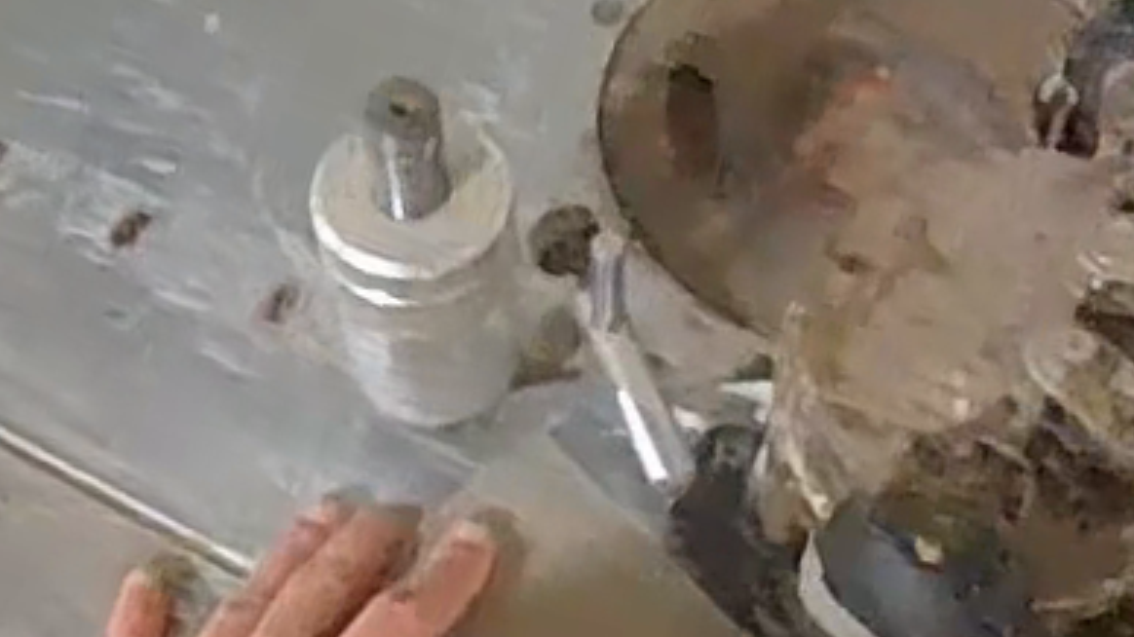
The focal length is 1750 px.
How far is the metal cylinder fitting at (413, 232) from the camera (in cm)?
50.0
